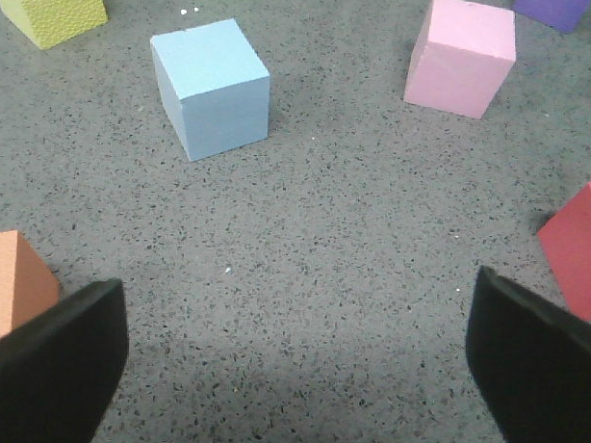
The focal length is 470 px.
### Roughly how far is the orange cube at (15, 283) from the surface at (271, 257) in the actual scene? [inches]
about 5.4 inches

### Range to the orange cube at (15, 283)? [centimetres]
about 21.2 centimetres

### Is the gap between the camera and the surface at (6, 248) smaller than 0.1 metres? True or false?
false

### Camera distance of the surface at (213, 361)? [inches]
about 10.2 inches

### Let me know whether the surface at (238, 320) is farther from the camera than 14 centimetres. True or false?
true

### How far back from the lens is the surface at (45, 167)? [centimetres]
about 31.4 centimetres

